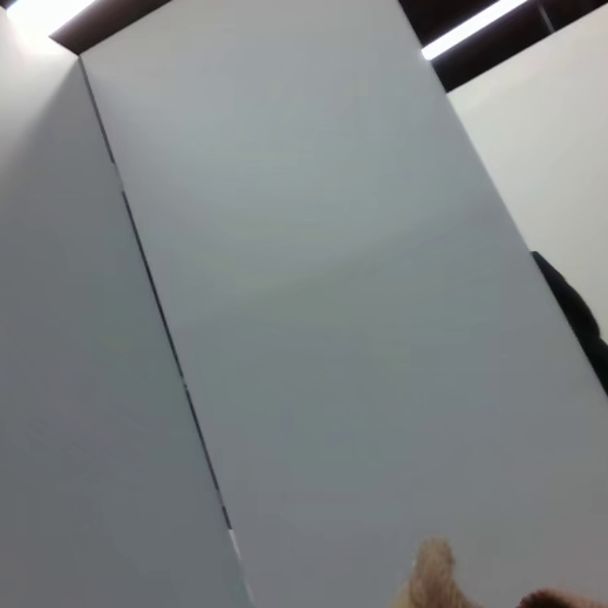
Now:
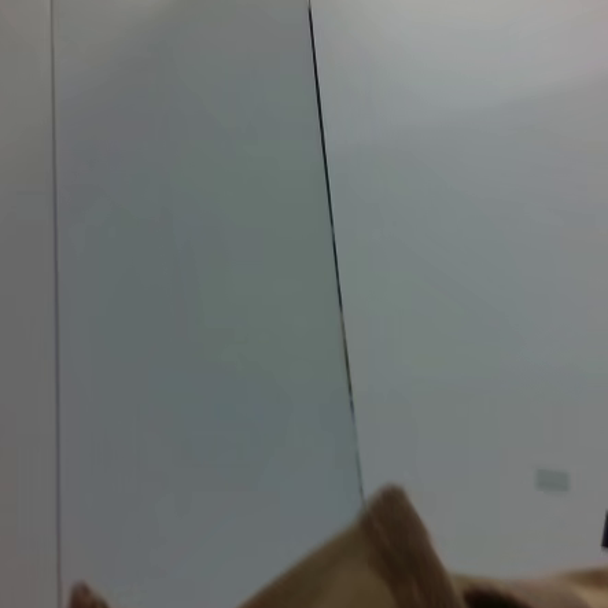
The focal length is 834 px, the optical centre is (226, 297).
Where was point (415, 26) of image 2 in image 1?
[232, 197]
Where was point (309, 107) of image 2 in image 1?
[143, 287]
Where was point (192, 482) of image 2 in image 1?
out of view
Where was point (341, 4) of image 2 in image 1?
[154, 184]
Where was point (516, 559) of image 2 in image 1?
out of view
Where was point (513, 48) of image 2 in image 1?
[331, 208]
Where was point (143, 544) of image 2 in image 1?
out of view
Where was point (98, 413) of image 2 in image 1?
out of view
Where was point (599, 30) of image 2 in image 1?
[405, 183]
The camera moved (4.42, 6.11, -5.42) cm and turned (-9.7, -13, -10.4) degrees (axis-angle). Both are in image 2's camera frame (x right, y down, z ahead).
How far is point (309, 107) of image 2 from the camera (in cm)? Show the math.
Match in image 1: (143, 287)
Lens distortion: small
With the camera's turn undone = (143, 287) rotated by (9.7, 13, 10.4) degrees = (349, 146)
Shift in x = 349 - 309 = 40 px
Pixels from centre = 349 - 226 = 123 px
Depth = (focal length * move right - pixels from centre * move ahead) / shift = (834 * 4.42 - 123 * (-5.42)) / 40 = (3686.28 - (-666.66)) / 40 = 4352.94 / 40 = 108.8 cm
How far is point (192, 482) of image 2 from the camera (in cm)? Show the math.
Match in image 1: out of view, so can't triangulate
Depth: about 75.2 cm
